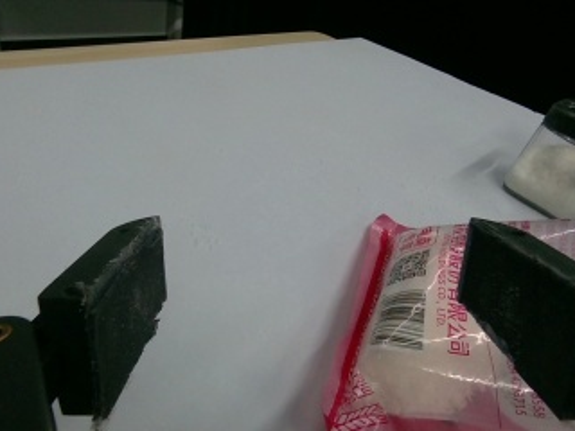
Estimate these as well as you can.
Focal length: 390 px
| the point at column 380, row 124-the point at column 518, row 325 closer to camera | The point at column 518, row 325. |
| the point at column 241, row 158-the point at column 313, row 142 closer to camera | The point at column 241, row 158. |
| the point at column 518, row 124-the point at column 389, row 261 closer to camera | The point at column 389, row 261. |
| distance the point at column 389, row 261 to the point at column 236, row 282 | 89 mm. |
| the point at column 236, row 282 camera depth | 213 mm. |
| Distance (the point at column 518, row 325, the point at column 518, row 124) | 542 mm. |
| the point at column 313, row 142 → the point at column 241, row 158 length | 80 mm. |
